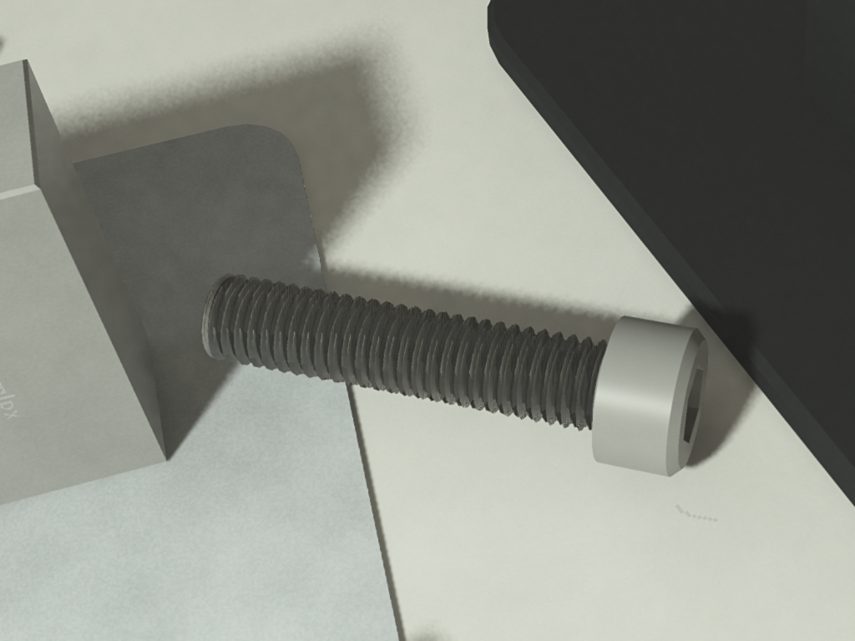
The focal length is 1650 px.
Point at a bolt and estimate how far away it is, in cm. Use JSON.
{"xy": [478, 364], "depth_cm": 34.4}
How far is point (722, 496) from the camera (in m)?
0.343
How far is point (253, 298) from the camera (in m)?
0.359
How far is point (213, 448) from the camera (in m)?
0.366
